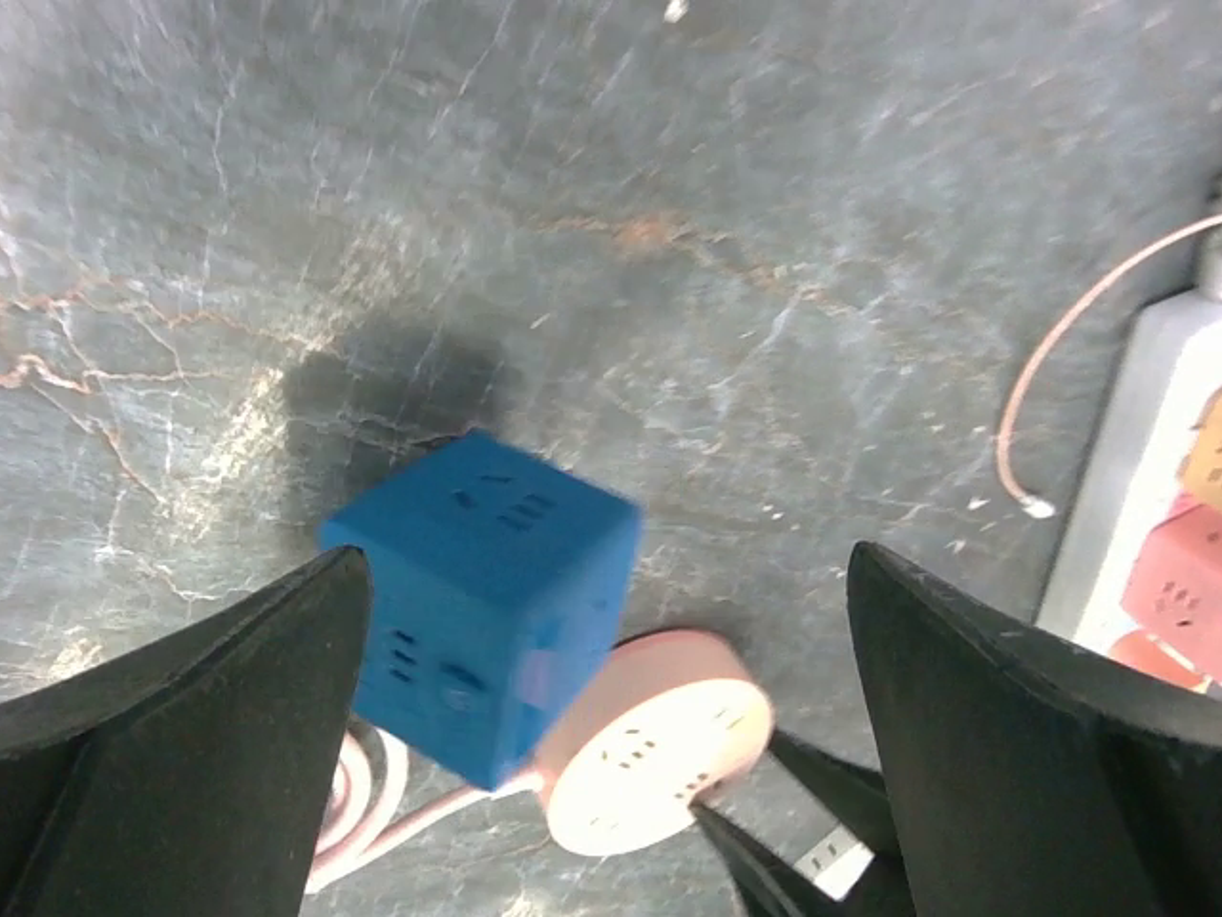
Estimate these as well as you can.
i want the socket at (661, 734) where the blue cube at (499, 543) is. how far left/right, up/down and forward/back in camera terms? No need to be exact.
left 44 mm, up 86 mm, back 129 mm
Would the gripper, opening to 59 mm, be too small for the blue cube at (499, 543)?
yes
